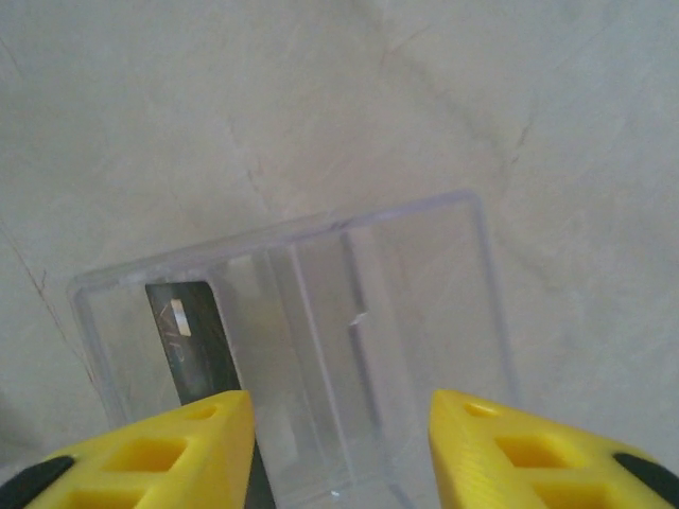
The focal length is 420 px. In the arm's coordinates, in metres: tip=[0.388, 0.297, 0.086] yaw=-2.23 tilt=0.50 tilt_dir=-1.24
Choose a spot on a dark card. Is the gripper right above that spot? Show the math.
Dark card: pixel (194, 355)
Spot straight below the gripper: (288, 341)
Gap right in the picture ≈ -0.033 m
Gap up in the picture ≈ 0.002 m
Picture right, in the arm's axes = (cos(yaw), sin(yaw)) = (cos(-2.23), sin(-2.23)) = (-0.612, -0.790)
Picture up, in the arm's axes = (-sin(yaw), cos(yaw)) = (0.790, -0.612)
Move = gap right × picture right + gap up × picture up = -0.033 × (-0.612, -0.790) + 0.002 × (0.790, -0.612) = (0.022, 0.025) m
New position = tip + move = (0.388, 0.297) + (0.022, 0.025) = (0.410, 0.322) m
Distance to move = √(0.022² + 0.025²) = 0.033 m
Lined up (within 0.02 m)? 0.033 ≥ 0.02, so no
